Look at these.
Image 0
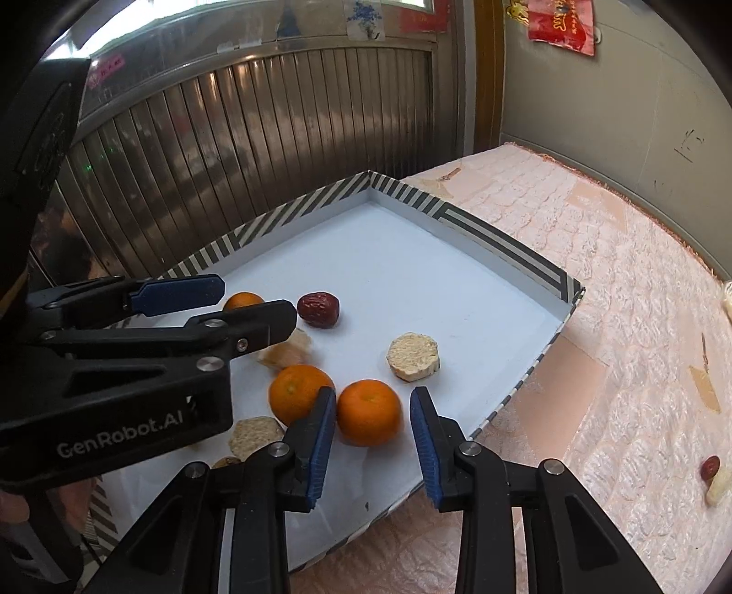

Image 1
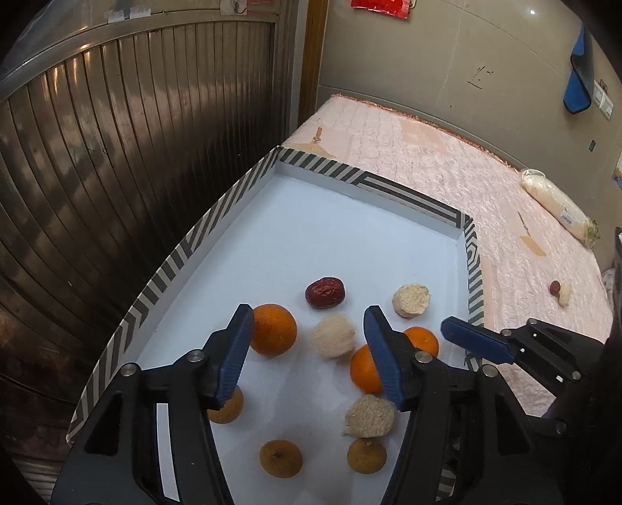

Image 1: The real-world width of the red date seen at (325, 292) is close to 2.8 centimeters.
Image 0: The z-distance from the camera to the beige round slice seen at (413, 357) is 14.4 centimeters.
